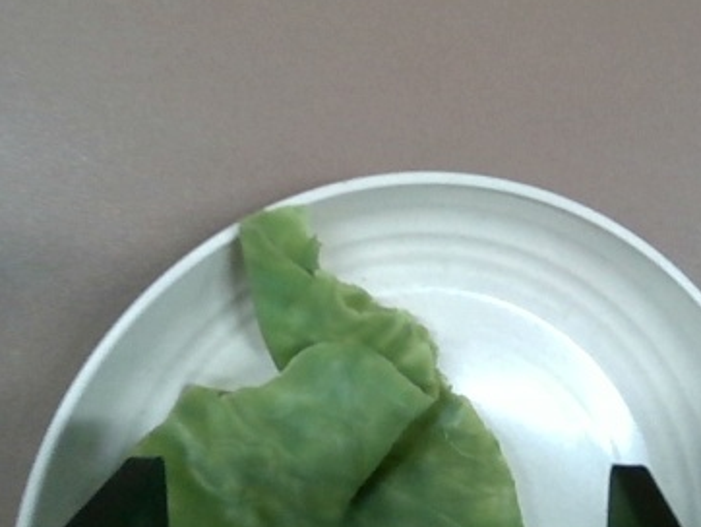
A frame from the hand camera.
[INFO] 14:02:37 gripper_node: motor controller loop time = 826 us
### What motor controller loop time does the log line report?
826 us

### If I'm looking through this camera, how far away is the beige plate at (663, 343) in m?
0.203 m

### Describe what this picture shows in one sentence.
A crumpled green leaf that looks like lettuce or cabbage lies on a round white plate on a plain greyish-brown surface, with two dark gripper tips at the bottom edge.

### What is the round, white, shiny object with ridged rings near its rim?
It is a plate.

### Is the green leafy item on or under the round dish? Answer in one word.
On

